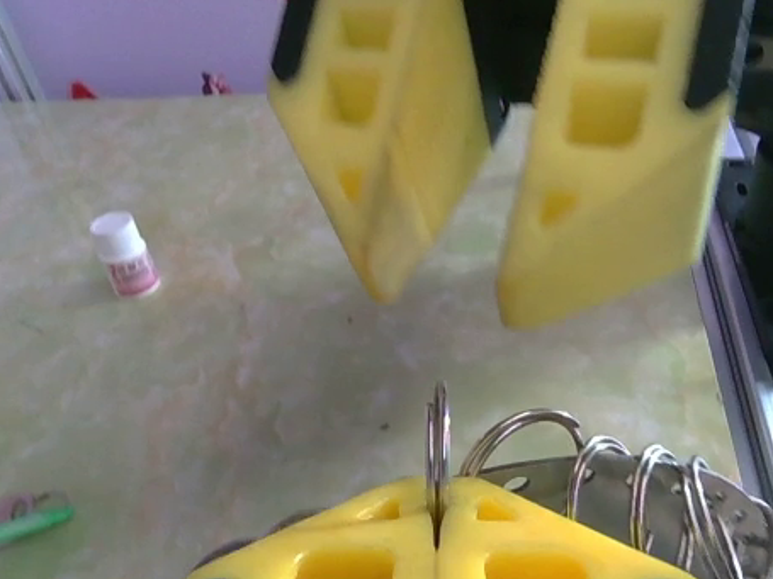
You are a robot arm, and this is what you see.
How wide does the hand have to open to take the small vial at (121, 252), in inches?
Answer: 1.0 in.
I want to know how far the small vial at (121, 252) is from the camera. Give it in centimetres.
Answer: 40.6 cm.
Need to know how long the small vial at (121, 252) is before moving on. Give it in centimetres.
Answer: 5.6 cm.
